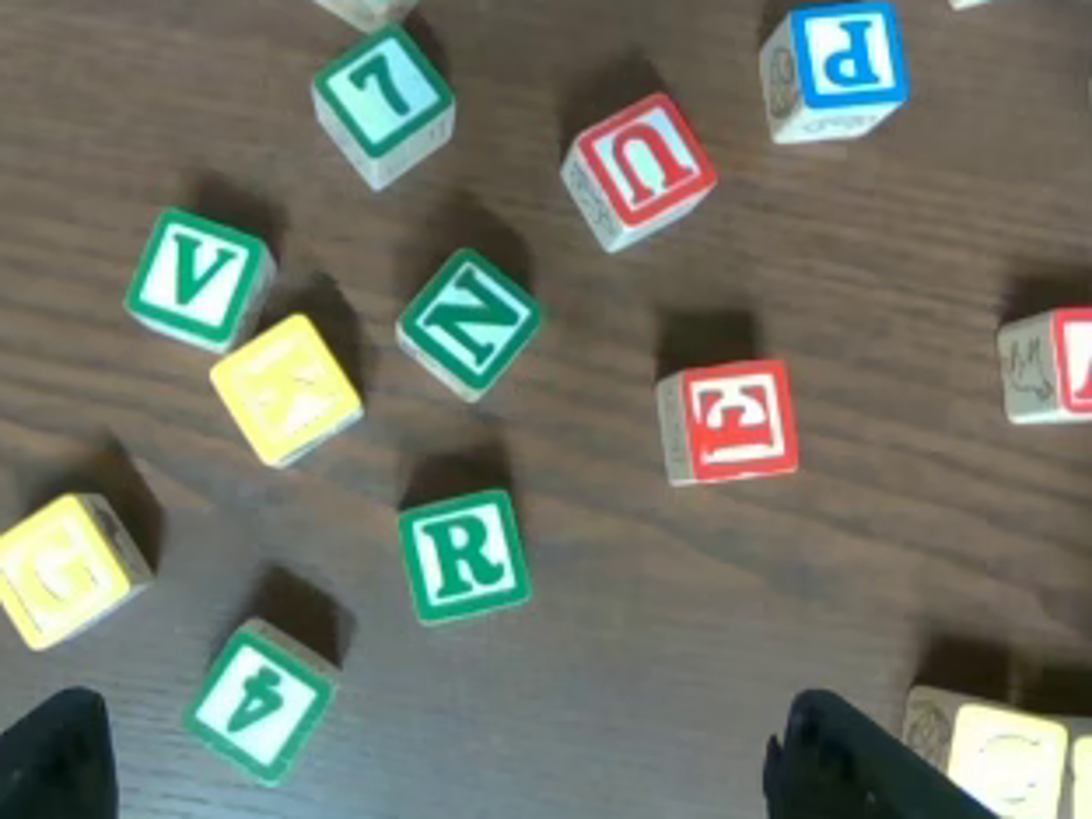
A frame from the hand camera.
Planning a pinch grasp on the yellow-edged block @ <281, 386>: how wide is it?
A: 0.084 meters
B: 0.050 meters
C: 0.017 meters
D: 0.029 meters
D
